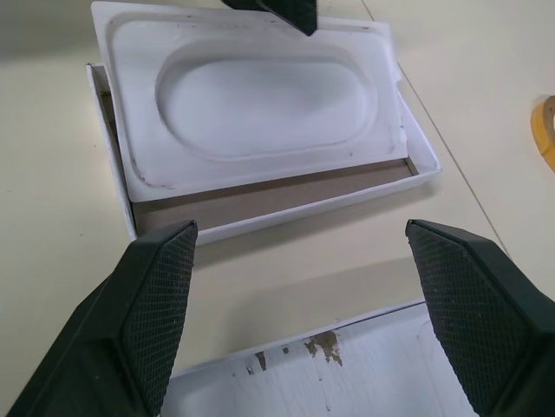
For this image, is the spot at pixel column 390, row 349 less than 10 inches away from the camera? Answer yes or no. Yes.
What's the depth to the spot at pixel column 270, row 303? About 6.2 inches.
What depth does the camera see the plain white lid seen at column 346, row 373 at? About 6.0 inches.
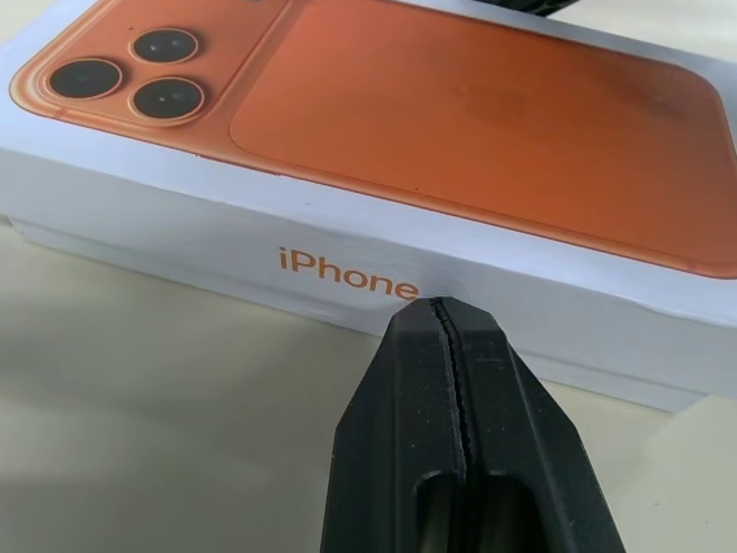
For this image, is the spot at pixel column 330, row 187 less than 7 inches away from the camera? Answer yes or no. Yes.
What's the depth to the lid seen at column 491, row 101? About 4.5 inches.
What depth does the camera see the spot at pixel column 656, row 350 at? About 3.8 inches.
